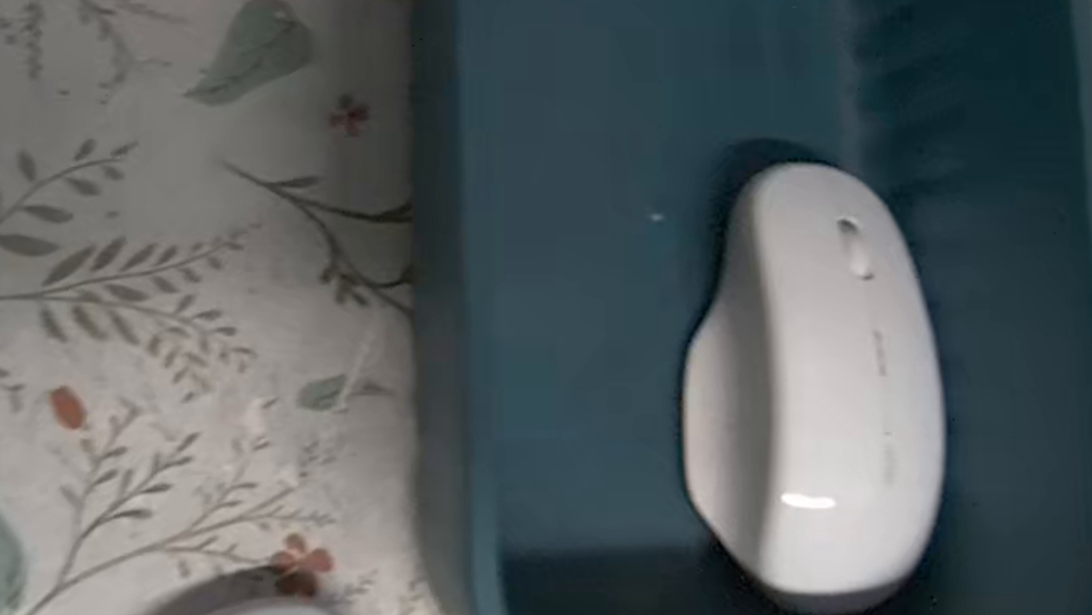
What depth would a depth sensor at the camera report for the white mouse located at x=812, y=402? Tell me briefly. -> The camera is separated from the white mouse located at x=812, y=402 by 25.7 centimeters.
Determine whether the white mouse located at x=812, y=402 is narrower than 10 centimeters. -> Yes
